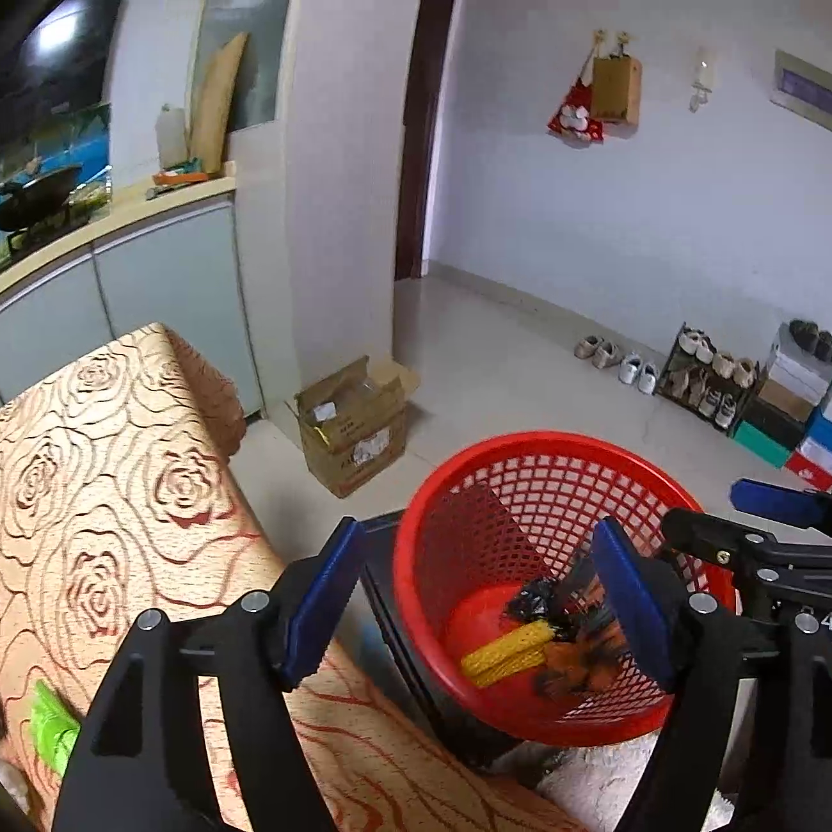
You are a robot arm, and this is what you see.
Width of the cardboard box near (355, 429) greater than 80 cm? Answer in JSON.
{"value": false}

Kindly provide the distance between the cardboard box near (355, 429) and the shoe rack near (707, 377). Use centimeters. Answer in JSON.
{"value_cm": 134.8}

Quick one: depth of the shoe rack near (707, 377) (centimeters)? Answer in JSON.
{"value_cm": 141.3}

